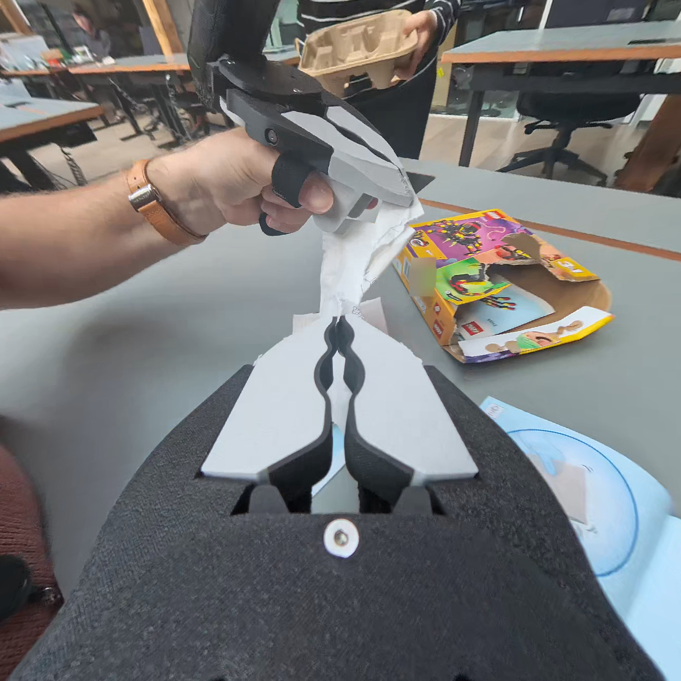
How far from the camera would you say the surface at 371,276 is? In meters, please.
0.173 meters.

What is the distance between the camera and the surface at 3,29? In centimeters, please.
430.4 centimeters.

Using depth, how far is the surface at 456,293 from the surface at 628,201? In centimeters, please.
39.3 centimeters.

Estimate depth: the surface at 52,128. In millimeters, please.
1235 millimeters.

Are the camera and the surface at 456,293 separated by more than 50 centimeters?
No.

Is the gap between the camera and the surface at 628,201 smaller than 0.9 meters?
Yes.

